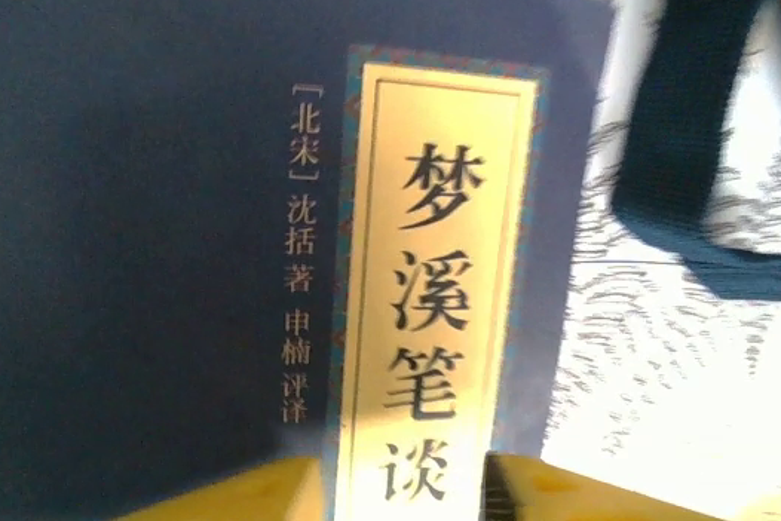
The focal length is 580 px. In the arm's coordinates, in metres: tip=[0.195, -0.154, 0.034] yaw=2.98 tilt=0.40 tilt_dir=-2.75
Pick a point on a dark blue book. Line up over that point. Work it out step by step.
Dark blue book: pixel (250, 190)
Going straight down, the gripper lands at: (377, 435)
Error right in the picture ≈ -0.019 m
Error up in the picture ≈ 0.048 m
Picture right, in the arm's axes = (cos(yaw), sin(yaw)) = (cos(2.98), sin(2.98)) = (-0.987, 0.161)
Picture up, in the arm's axes = (-sin(yaw), cos(yaw)) = (-0.161, -0.987)
Move = error right · picture right + error up · picture up = -0.019 · (-0.987, 0.161) + 0.048 · (-0.161, -0.987) = (0.011, -0.050) m
New position = tip + move = (0.195, -0.154) + (0.011, -0.050) = (0.206, -0.204) m
Distance to move = √(0.011² + (-0.050)²) = 0.051 m
Already lined up (within 0.02 m)? 0.051 ≥ 0.02, so no
